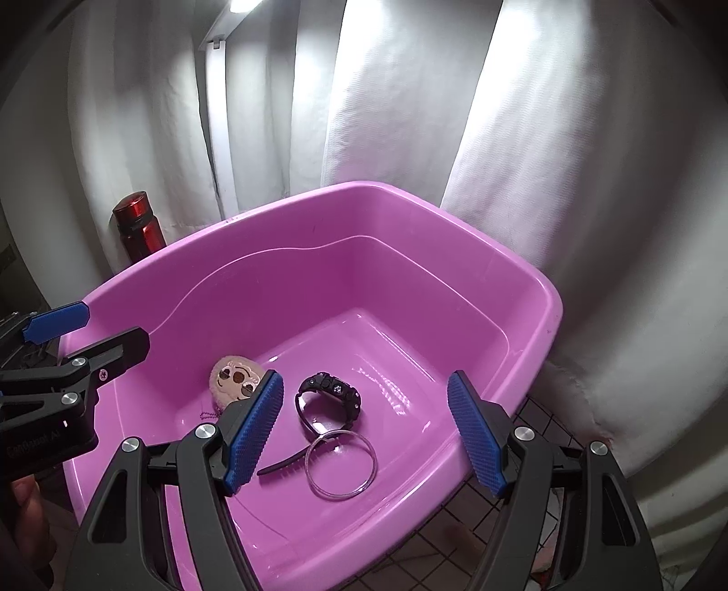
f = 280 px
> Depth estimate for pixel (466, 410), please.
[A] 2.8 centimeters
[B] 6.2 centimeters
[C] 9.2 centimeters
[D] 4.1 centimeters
C
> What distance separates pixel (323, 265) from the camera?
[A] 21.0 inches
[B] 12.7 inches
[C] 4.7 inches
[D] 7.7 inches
B
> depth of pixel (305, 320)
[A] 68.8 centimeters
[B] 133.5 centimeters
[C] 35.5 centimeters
C
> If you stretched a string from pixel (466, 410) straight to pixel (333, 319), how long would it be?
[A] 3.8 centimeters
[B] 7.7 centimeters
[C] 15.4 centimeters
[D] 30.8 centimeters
D
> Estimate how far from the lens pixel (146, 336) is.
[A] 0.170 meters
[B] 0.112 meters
B
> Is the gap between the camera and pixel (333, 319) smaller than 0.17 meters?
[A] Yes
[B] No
B
